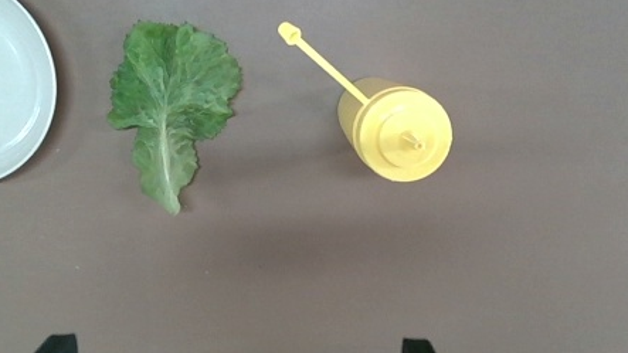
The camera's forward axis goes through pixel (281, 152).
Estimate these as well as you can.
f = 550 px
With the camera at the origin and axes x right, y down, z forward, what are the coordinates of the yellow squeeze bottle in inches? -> [2.9, -0.7, 13.8]
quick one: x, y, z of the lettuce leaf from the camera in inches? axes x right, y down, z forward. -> [-3.8, -2.5, 19.9]
